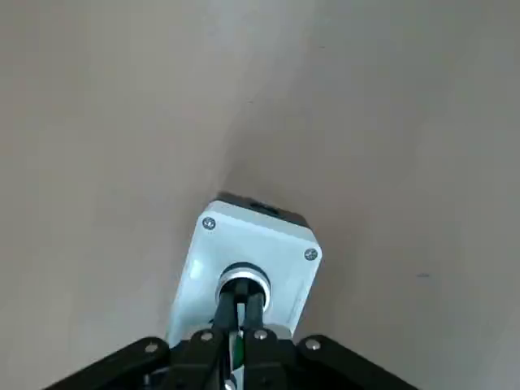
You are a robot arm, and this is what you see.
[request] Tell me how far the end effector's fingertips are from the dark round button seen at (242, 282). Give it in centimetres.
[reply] roughly 1.2 centimetres
